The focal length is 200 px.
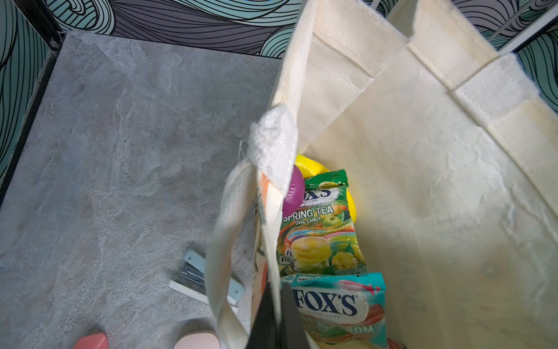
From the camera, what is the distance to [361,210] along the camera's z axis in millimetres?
302

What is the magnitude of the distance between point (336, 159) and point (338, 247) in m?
0.118

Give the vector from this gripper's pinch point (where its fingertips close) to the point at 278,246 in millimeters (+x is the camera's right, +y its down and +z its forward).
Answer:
(6, 37, 180)

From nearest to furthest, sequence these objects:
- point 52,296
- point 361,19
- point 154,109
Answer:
point 361,19 → point 52,296 → point 154,109

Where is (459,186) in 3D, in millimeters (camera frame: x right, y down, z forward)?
(183, 7, 193)

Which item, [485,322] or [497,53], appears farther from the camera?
[485,322]

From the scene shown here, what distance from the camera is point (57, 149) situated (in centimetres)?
32.0

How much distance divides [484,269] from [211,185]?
0.373 m

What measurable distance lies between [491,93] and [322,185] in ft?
0.599

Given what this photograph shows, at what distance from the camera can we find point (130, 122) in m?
0.364

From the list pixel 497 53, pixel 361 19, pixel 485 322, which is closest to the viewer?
pixel 361 19

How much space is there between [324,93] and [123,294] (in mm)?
351

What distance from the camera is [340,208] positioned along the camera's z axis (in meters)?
0.262

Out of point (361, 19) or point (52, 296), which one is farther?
point (52, 296)

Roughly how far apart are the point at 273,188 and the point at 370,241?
0.267 metres

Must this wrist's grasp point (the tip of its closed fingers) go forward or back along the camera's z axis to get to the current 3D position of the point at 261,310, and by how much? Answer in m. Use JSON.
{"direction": "back", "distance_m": 0.021}

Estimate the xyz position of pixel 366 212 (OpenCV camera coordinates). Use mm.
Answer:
(139, 47, 296)

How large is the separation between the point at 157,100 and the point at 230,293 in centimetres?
36.6

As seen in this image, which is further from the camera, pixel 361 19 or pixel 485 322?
pixel 485 322

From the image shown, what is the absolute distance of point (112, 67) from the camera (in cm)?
39.7

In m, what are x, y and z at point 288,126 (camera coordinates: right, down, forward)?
(0.006, -0.023, 0.092)

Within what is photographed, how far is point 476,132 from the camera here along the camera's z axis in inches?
6.27

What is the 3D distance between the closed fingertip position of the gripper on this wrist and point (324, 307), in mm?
152

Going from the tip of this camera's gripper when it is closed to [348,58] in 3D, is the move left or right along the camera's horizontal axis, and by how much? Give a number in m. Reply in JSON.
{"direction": "right", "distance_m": 0.050}

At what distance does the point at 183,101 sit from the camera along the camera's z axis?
407 mm

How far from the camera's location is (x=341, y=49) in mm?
126

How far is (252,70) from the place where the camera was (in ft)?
1.583
